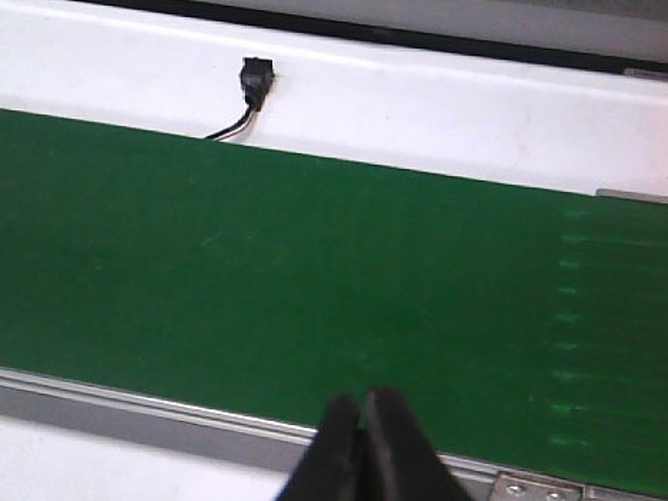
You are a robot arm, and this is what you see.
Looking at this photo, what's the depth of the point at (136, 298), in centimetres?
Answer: 33.6 cm
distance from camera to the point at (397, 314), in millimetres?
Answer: 322 mm
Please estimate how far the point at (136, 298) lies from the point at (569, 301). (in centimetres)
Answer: 20.1 cm
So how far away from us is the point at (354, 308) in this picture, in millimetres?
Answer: 326 mm
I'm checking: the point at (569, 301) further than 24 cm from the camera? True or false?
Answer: true
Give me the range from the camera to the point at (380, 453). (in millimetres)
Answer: 93 mm
